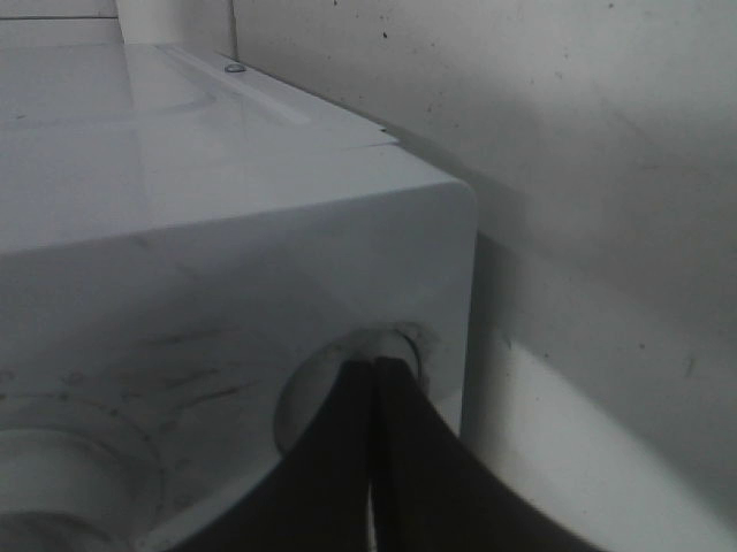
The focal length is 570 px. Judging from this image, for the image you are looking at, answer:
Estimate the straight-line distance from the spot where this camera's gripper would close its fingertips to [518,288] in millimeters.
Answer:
47

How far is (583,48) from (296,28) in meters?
0.163

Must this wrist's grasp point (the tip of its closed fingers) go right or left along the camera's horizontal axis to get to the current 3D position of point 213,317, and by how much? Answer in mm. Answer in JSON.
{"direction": "left", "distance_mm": 27}

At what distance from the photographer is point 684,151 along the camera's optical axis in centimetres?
9.5

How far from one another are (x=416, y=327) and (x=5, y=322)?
0.073 m

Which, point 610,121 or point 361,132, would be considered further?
point 361,132

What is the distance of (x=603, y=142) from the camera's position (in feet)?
0.358

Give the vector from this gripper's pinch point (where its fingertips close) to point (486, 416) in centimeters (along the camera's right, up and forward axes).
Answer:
(3.3, -1.4, 4.1)

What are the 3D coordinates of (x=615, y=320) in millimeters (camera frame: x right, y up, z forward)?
(49, -13, 114)

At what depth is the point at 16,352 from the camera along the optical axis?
0.280ft

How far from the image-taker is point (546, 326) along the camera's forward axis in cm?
13.3

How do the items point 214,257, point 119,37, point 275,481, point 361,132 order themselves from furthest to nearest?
point 119,37, point 361,132, point 214,257, point 275,481

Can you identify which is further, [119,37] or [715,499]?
[119,37]

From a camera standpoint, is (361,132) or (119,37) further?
(119,37)

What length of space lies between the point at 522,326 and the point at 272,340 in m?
0.065

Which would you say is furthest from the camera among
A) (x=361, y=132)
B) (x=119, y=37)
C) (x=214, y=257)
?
(x=119, y=37)

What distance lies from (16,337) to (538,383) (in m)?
0.108

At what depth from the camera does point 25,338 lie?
0.085 metres

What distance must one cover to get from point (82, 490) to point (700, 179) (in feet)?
0.349

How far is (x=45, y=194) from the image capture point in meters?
0.099

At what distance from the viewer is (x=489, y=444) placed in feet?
0.533

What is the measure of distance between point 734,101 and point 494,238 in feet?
0.212

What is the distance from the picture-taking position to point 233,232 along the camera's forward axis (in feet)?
0.311

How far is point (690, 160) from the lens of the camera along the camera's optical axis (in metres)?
0.094

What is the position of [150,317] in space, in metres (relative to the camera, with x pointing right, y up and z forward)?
(-0.035, -0.010, 0.093)

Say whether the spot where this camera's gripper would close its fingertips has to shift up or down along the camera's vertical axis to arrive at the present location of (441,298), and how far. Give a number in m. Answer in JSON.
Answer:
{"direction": "up", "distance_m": 0.022}

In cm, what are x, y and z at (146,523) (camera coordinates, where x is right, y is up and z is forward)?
(-4.0, -4.9, 10.5)
